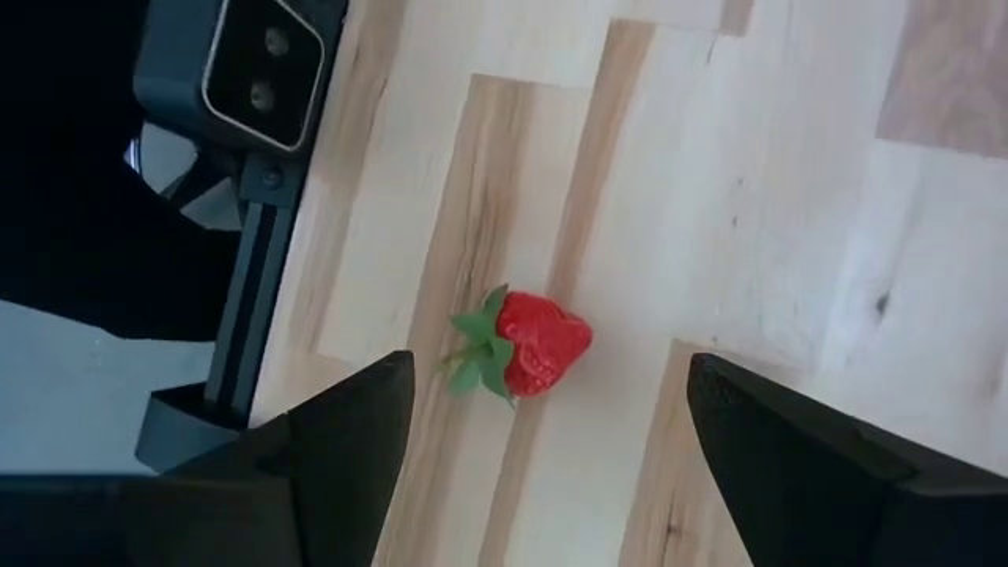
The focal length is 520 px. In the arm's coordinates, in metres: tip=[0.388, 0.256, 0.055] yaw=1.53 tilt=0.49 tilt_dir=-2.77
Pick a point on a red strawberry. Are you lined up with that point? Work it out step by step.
Red strawberry: pixel (534, 347)
Where the gripper would land: (570, 362)
Offset right in the picture: about -0.009 m
Offset up in the picture: about 0.005 m
Picture right, in the arm's axes = (cos(yaw), sin(yaw)) = (cos(1.53), sin(1.53)) = (0.041, 0.999)
Picture up, in the arm's axes = (-sin(yaw), cos(yaw)) = (-0.999, 0.041)
Move = offset right * picture right + offset up * picture up = -0.009 * (0.041, 0.999) + 0.005 * (-0.999, 0.041) = (-0.005, -0.009) m
New position = tip + move = (0.388, 0.256) + (-0.005, -0.009) = (0.383, 0.247) m
Distance to move = sqrt((-0.005)^2 + (-0.009)^2) = 0.010 m
Lined up (within 0.02 m)? 0.010 < 0.02, so yes
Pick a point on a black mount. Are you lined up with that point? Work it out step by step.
Black mount: pixel (254, 65)
Where the gripper would land: (570, 362)
Offset right in the picture: about -0.094 m
Offset up in the picture: about 0.089 m
Picture right, in the arm's axes = (cos(yaw), sin(yaw)) = (cos(1.53), sin(1.53)) = (0.041, 0.999)
Picture up, in the arm's axes = (-sin(yaw), cos(yaw)) = (-0.999, 0.041)
Move = offset right * picture right + offset up * picture up = -0.094 * (0.041, 0.999) + 0.089 * (-0.999, 0.041) = (-0.093, -0.090) m
New position = tip + move = (0.388, 0.256) + (-0.093, -0.090) = (0.295, 0.166) m
Distance to move = sqrt((-0.093)^2 + (-0.090)^2) = 0.129 m
Lined up (within 0.02 m)? 0.129 >= 0.02, so no
